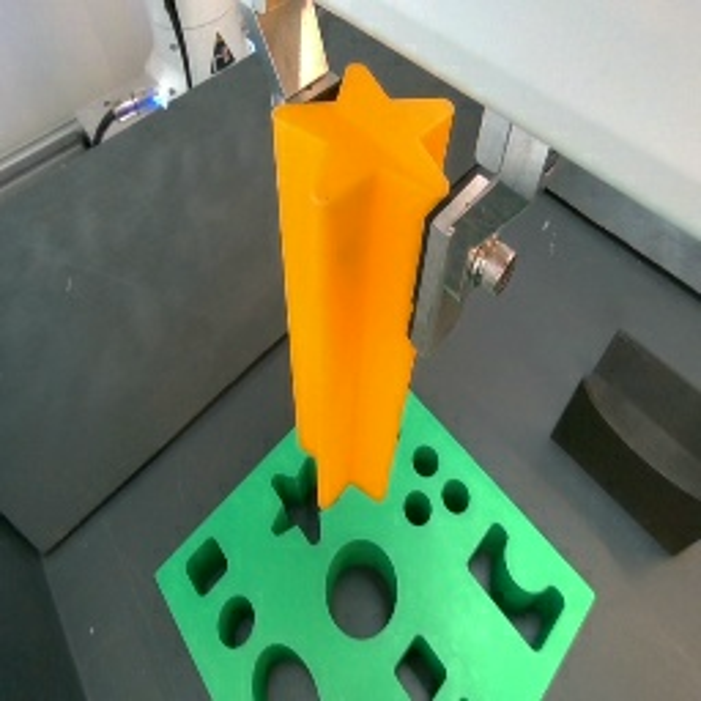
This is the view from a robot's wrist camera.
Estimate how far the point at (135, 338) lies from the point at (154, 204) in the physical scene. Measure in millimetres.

Around 96 mm.

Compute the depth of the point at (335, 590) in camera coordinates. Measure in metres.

Roughly 0.355 m from the viewpoint.

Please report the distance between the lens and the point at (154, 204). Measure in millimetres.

Depth: 401 mm.

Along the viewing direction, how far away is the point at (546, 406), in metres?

It's about 0.429 m away.

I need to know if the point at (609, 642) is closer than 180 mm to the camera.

nope

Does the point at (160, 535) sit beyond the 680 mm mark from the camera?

nope

